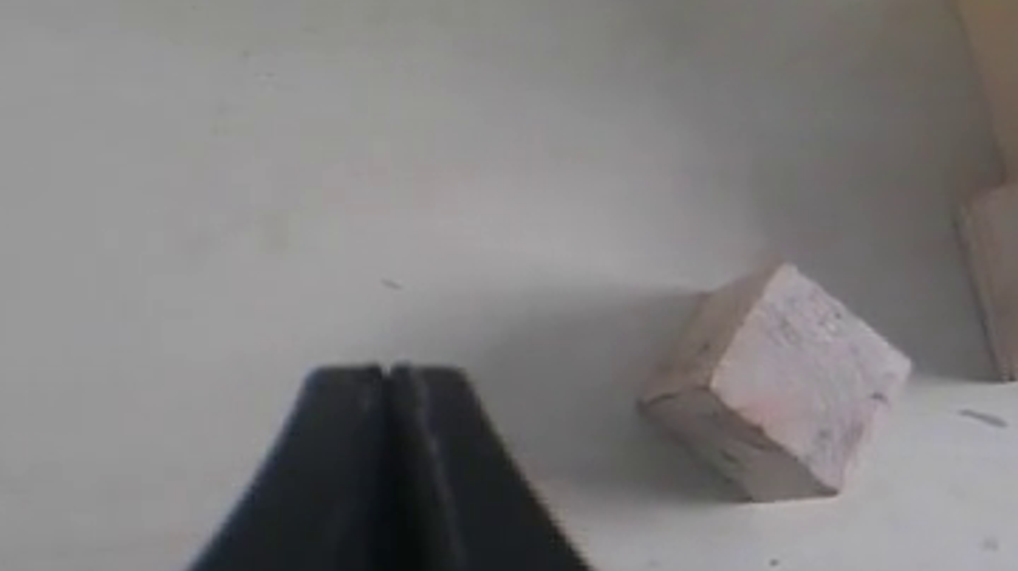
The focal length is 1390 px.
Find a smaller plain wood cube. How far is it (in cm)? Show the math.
Position in the image: (776, 383)
Edge pixels: (692, 319), (859, 451)
Size in pixels = sqrt((859 - 692)^2 + (451 - 319)^2) = 213 px
True size: about 5.1 cm
Distance = focal length * true size / size in pixels = 1390 * 5.1 / 213 = 33.3 cm
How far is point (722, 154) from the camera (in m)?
0.39
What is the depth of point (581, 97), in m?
0.38
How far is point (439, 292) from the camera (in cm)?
35.5
